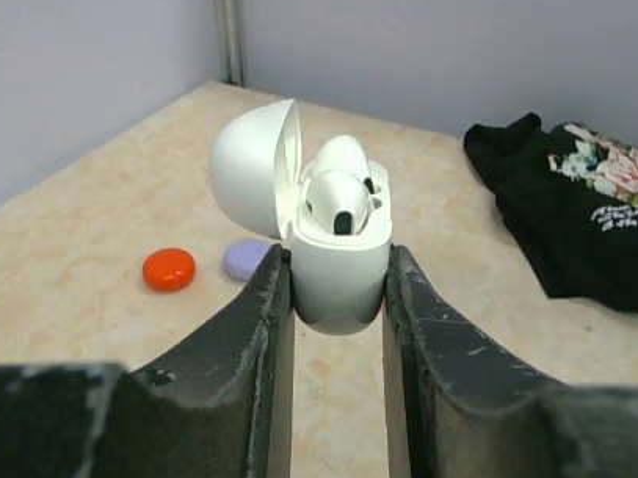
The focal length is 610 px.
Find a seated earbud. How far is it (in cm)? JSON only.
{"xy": [339, 204], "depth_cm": 11.9}
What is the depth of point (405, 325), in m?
0.10
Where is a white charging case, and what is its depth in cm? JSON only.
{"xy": [256, 159], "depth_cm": 12.0}
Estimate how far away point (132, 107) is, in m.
0.84
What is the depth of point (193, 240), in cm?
63.3
